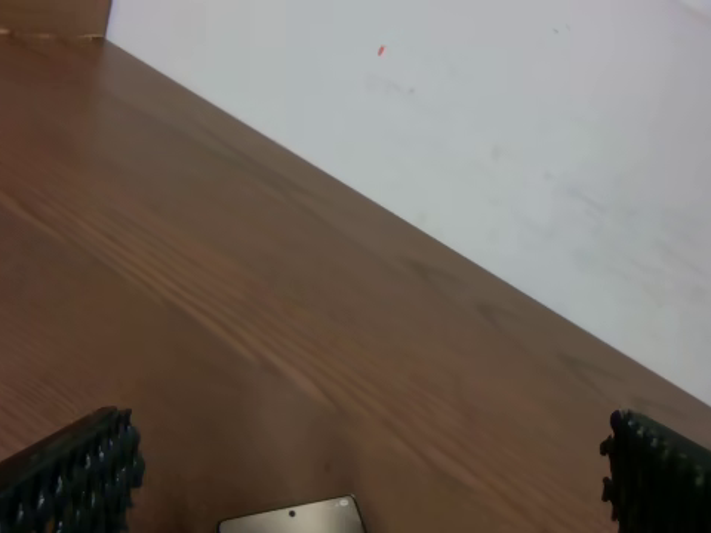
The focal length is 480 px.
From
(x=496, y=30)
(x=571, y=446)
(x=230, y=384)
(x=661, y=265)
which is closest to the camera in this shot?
(x=230, y=384)

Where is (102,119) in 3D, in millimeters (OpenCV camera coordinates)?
(-252, -148, 495)

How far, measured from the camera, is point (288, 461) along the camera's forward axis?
0.913ft

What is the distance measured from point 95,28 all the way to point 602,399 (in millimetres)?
764

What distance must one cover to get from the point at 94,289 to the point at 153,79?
0.411 m

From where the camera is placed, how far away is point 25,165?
1.271ft

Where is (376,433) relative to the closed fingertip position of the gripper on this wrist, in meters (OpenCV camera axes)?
(0.010, 0.078, 0.227)

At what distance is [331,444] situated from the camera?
0.299m

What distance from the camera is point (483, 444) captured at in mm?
356

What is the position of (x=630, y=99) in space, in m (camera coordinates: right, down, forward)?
(0.289, -0.175, 0.487)

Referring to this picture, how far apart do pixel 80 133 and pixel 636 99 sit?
0.550 meters

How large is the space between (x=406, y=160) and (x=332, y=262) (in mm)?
195

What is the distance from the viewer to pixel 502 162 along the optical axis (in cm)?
55.2

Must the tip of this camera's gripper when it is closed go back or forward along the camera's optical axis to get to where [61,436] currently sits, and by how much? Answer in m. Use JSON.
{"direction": "back", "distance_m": 0.017}

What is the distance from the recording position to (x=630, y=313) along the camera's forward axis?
572mm

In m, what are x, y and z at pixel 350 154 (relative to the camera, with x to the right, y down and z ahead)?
(-0.006, -0.141, 0.609)

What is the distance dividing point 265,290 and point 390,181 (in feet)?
0.900

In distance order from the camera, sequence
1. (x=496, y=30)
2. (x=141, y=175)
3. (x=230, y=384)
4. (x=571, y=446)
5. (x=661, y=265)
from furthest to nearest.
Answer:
(x=661, y=265) → (x=496, y=30) → (x=141, y=175) → (x=571, y=446) → (x=230, y=384)

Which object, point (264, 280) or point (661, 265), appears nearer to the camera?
point (264, 280)

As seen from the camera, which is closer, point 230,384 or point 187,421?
point 187,421

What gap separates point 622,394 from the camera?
50.7cm

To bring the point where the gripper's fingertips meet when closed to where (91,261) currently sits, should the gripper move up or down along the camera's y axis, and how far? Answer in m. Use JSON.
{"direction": "up", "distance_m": 0.037}

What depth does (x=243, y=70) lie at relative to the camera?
0.613 metres

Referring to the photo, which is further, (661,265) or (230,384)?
(661,265)

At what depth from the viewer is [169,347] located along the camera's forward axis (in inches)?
12.08

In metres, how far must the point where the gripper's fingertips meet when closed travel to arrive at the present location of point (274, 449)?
0.205

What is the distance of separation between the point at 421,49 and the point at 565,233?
0.887 feet
